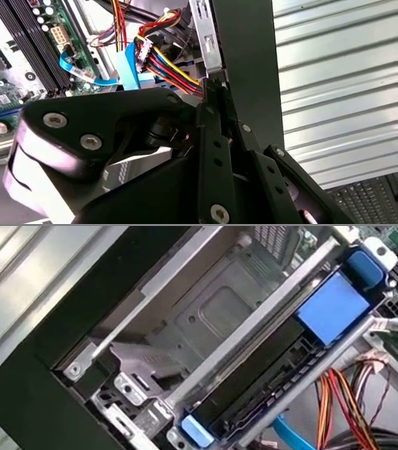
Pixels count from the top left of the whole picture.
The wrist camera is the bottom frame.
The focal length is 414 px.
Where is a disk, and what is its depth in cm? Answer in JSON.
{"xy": [258, 372], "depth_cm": 19.2}
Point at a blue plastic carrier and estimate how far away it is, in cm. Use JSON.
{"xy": [335, 308], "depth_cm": 18.3}
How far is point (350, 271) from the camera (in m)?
0.183
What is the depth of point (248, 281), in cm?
33.6
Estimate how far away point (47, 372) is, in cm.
17.9
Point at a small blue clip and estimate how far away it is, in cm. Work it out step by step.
Location: (197, 430)
Opposite edges: (182, 419), (209, 446)
Apparent size = sqrt((209 - 182)^2 + (446 - 419)^2) = 38 px
Physical size ≈ 1.7 cm
Depth = focal length * physical size / apparent size = 414 * 1.7 / 38 = 18.5 cm
